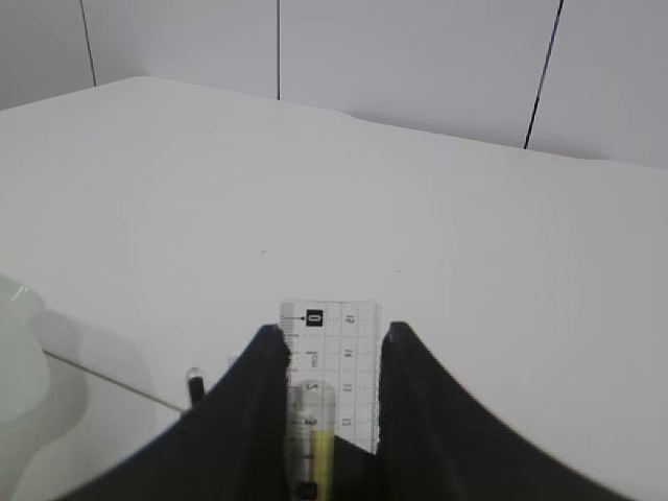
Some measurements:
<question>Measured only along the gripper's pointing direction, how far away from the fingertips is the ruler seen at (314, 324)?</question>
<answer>3.0 centimeters.</answer>
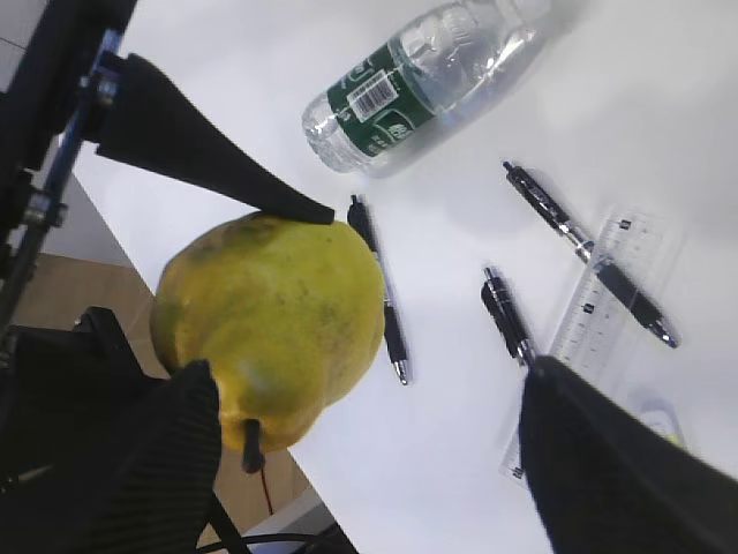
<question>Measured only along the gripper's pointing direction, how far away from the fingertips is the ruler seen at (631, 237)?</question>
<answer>19.2 centimeters.</answer>
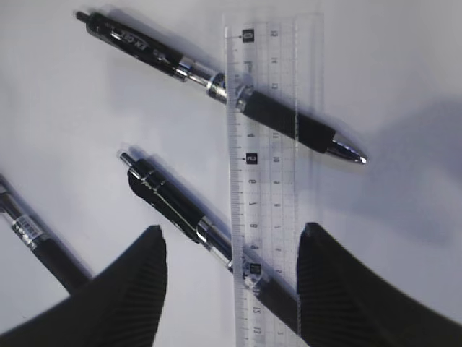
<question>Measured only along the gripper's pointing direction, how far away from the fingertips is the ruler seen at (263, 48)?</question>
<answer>5.8 centimeters.</answer>
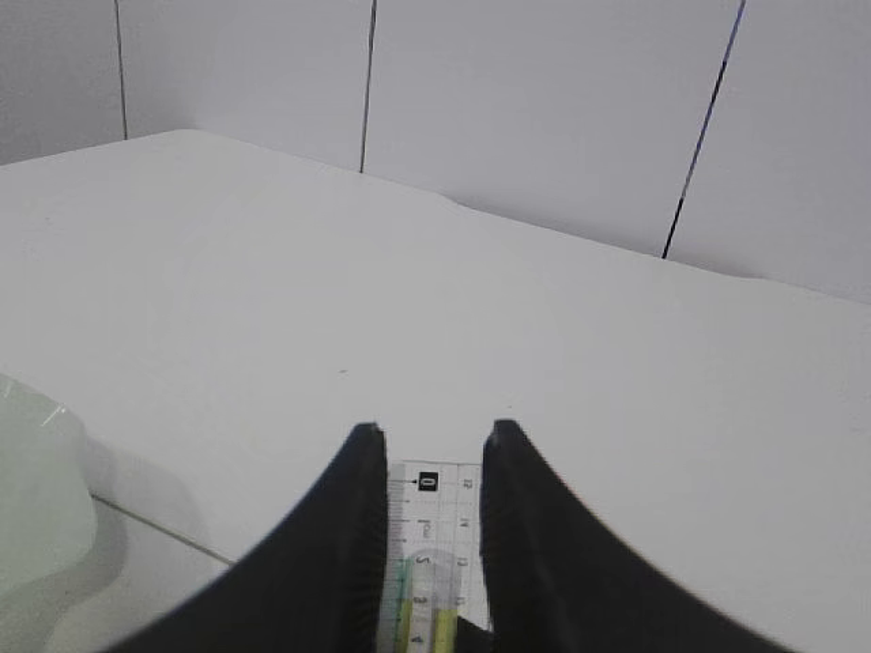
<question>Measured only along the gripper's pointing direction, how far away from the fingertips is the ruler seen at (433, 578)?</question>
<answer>3.1 centimeters.</answer>
